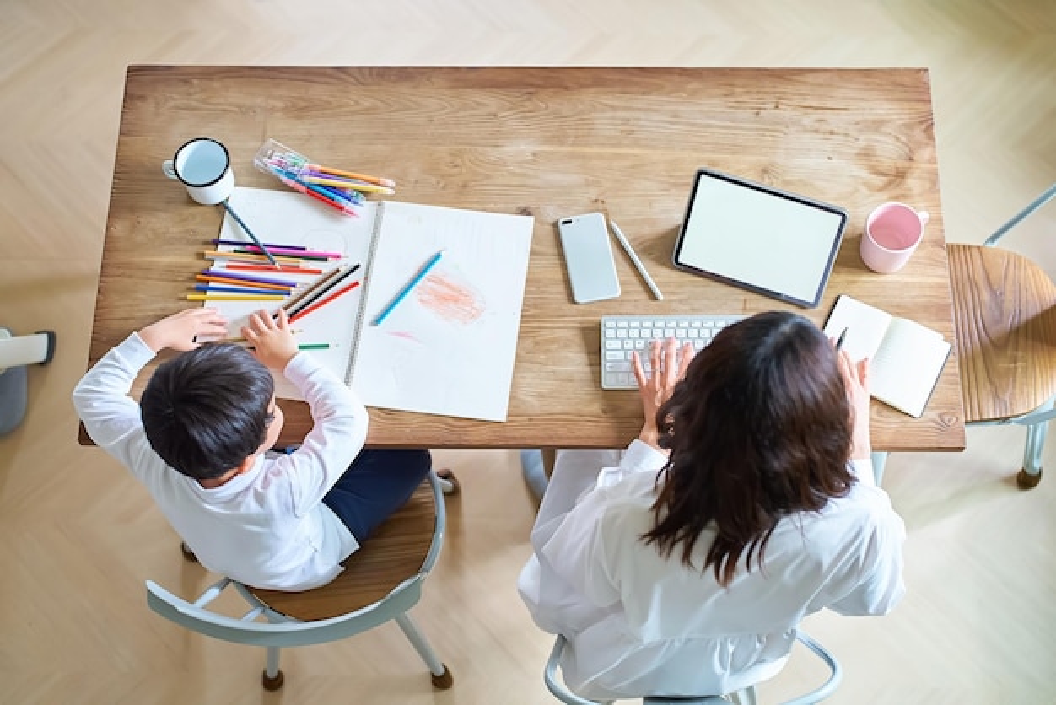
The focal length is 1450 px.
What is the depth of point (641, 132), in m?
2.33
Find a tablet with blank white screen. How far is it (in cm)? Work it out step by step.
Position in the image: (759, 238)
Endpoints: (685, 216), (835, 258)
Size in pixels = √((835 − 685)² + (258 − 216)²) = 156 px
Actual size ≈ 24.1 cm
Depth = focal length × actual size ÷ size in pixels = 1450 × 24.1 ÷ 156 = 224.0 cm
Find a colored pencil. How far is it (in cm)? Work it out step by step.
Position in the image: (289, 252)
Endpoints: (218, 250), (343, 255)
Size in pixels = √((343 − 218)² + (255 − 250)²) = 125 px
Actual size ≈ 19.5 cm
Depth = focal length × actual size ÷ size in pixels = 1450 × 19.5 ÷ 125 = 226.2 cm
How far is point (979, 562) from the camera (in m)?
2.83
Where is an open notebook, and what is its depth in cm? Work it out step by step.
Position in the image: (429, 322)
Endpoints: (226, 218), (513, 349)
Size in pixels = √((513 − 226)² + (349 − 218)²) = 315 px
Actual size ≈ 48.7 cm
Depth = focal length × actual size ÷ size in pixels = 1450 × 48.7 ÷ 315 = 224.2 cm
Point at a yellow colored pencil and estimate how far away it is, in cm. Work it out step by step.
Position in the image: (235, 297)
Endpoints: (188, 297), (284, 297)
Size in pixels = 284 − 188 = 96 px
Actual size ≈ 14.9 cm
Depth = focal length × actual size ÷ size in pixels = 1450 × 14.9 ÷ 96 = 225.1 cm
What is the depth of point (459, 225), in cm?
228.1
